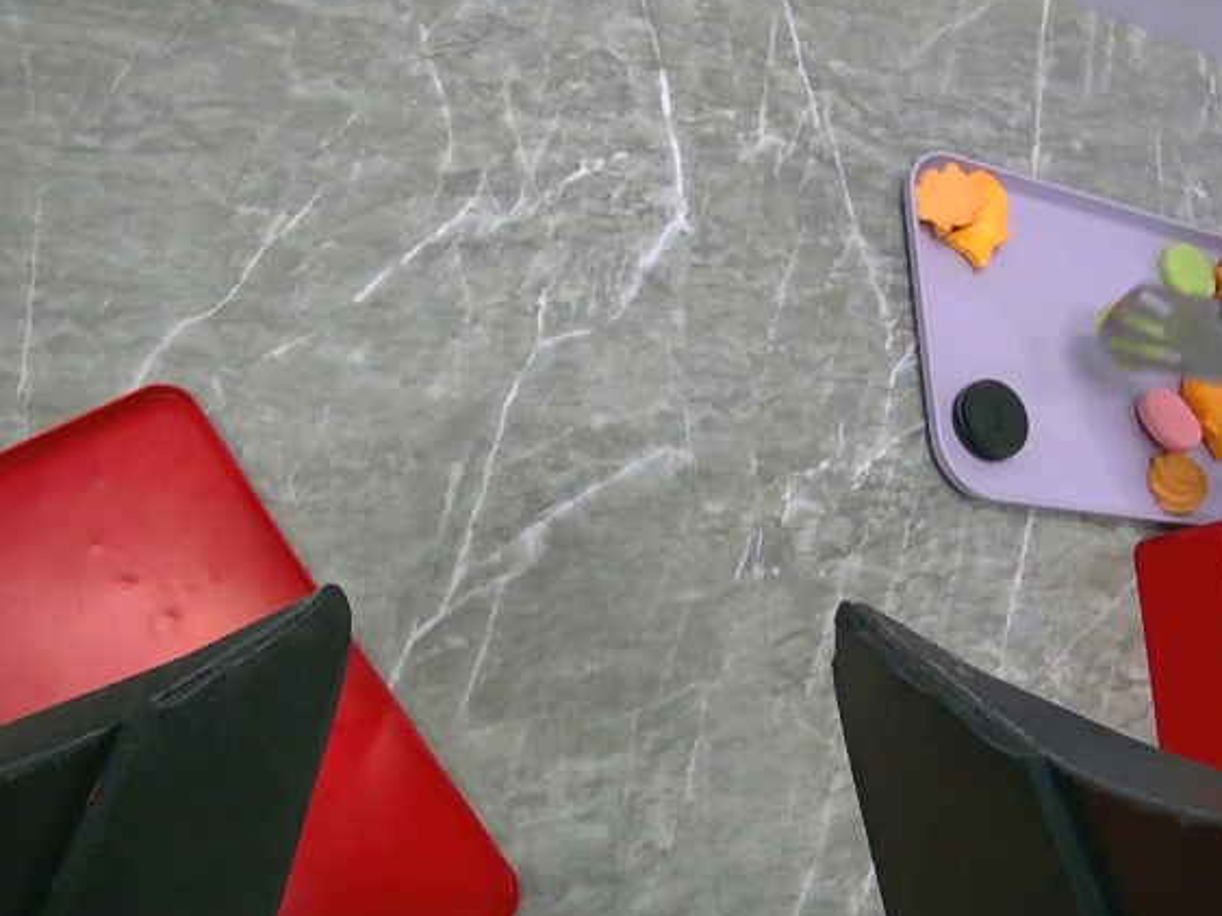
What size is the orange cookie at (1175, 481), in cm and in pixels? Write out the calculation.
Actual size ≈ 4.0 cm
Opposite edges: (1153, 459), (1199, 505)
Size in pixels = sqrt((1199 - 1153)^2 + (505 - 459)^2) = 65 px
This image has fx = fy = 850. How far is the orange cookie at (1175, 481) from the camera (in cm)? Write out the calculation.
Distance = focal length * actual size / size in pixels = 850 * 4.0 / 65 = 52.3 cm
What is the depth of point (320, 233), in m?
0.374
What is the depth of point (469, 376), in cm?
38.2
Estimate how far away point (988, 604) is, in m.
0.452
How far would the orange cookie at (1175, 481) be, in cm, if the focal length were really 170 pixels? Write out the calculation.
Distance = focal length * actual size / size in pixels = 170 * 4.0 / 65 = 10.5 cm
